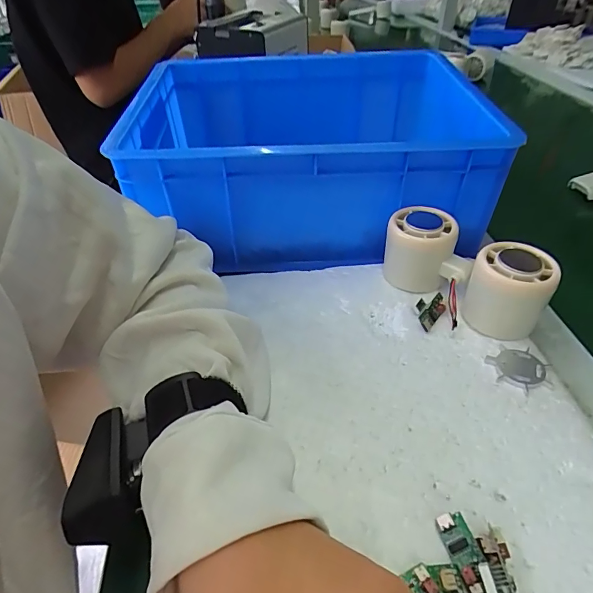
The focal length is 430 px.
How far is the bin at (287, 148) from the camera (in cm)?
45.4
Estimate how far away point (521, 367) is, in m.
0.295
